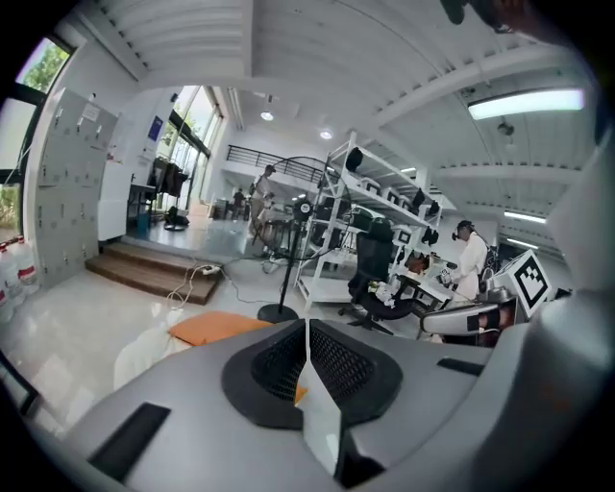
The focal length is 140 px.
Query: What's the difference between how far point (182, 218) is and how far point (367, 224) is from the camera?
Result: 4 ft
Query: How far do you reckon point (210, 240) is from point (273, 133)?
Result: 23 ft
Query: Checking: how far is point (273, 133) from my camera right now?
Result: 21 ft
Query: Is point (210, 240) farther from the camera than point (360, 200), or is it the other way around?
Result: point (210, 240)
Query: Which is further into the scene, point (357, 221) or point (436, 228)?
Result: point (436, 228)
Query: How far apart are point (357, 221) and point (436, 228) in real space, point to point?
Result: 5 ft
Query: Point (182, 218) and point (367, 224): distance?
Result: 13 ft
